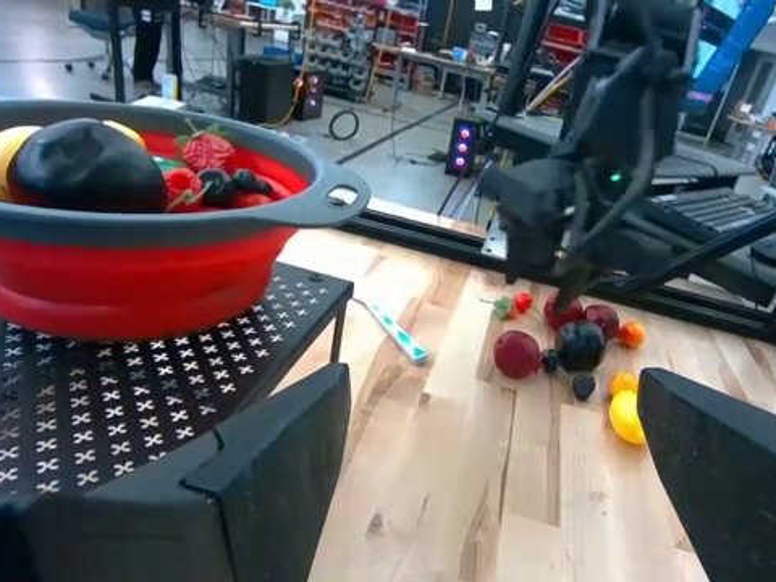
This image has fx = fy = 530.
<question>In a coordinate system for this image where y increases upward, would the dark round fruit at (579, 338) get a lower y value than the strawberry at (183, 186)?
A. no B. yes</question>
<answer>B</answer>
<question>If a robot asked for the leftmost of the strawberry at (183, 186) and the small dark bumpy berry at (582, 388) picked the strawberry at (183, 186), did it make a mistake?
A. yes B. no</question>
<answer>B</answer>
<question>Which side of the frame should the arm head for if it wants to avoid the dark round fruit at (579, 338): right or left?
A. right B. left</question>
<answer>B</answer>
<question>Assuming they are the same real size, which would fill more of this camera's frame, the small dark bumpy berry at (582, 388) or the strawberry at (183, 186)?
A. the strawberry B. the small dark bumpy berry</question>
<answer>A</answer>
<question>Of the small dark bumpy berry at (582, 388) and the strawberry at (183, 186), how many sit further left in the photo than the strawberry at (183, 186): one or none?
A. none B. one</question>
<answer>A</answer>
